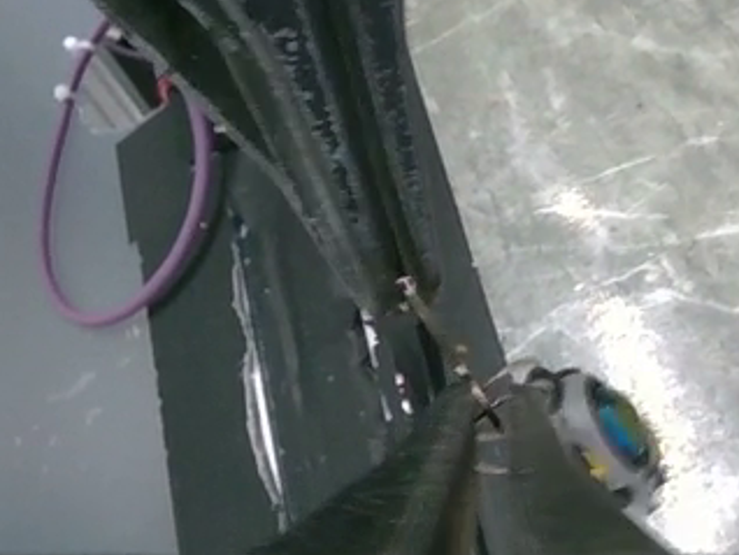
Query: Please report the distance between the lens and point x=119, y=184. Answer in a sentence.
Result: The depth is 49.5cm.
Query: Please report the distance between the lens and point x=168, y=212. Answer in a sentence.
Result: The depth is 46.1cm.
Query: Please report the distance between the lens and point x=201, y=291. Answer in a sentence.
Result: The depth is 43.1cm.
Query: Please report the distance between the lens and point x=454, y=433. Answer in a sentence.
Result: The depth is 12.0cm.
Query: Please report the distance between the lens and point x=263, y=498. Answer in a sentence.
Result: The depth is 37.1cm.
